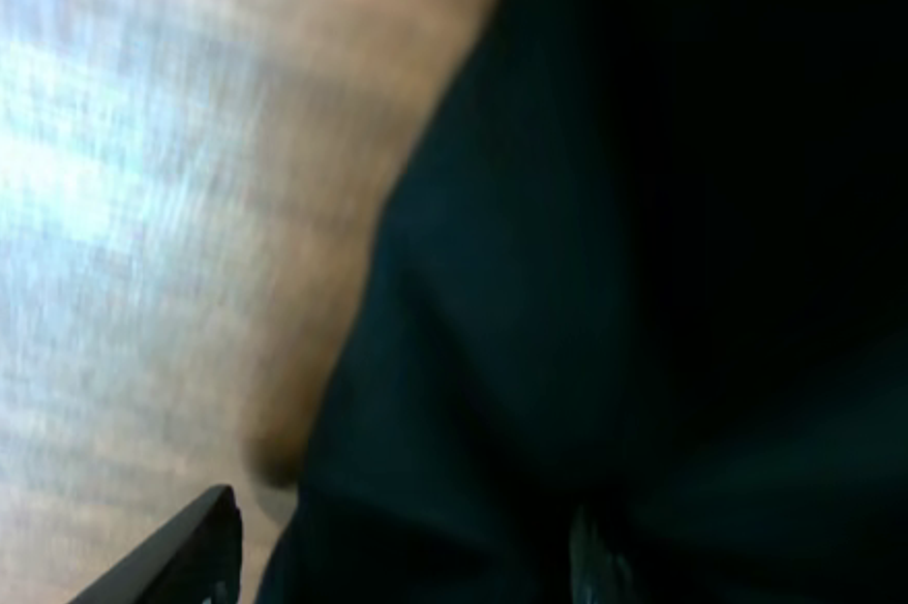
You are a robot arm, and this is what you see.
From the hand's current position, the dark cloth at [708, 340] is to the right.
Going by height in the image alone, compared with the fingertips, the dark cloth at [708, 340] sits higher.
